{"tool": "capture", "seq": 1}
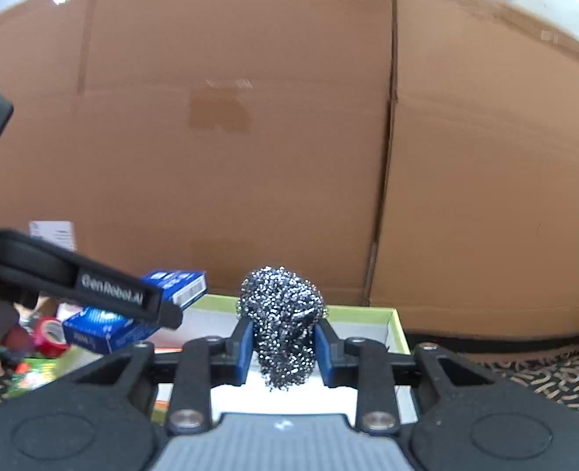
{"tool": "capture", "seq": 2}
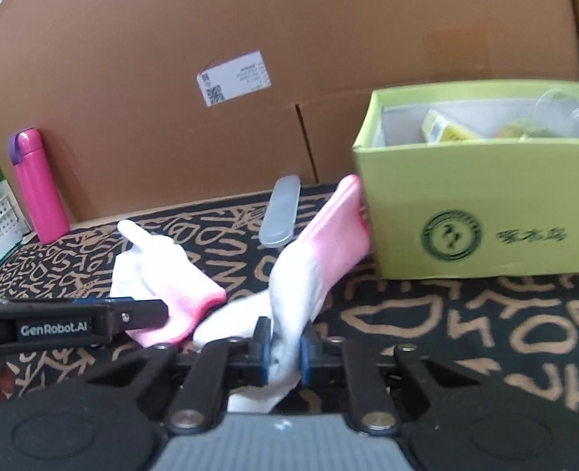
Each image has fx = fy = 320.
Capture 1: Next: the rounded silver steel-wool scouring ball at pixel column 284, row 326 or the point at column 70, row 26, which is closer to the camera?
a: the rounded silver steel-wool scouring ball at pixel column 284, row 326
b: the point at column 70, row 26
a
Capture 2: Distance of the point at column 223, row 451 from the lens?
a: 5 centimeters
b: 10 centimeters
a
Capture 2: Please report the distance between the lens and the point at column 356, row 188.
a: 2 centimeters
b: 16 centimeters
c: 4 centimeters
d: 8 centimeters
b
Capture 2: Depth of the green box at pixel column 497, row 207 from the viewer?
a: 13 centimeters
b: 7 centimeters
a
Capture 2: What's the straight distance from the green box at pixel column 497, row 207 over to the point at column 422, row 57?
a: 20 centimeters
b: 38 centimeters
a
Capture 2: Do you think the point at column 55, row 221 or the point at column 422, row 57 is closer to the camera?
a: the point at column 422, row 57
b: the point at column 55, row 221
a
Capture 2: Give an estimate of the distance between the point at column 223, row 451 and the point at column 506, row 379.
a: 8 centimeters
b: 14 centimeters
b
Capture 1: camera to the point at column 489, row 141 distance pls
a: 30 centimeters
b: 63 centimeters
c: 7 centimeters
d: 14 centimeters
a
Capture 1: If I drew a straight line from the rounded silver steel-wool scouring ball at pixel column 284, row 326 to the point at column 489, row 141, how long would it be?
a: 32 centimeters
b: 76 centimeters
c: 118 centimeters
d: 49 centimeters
a
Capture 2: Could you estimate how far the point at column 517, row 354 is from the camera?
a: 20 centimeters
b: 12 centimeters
b
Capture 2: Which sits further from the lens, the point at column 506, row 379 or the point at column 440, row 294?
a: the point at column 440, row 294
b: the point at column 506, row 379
a
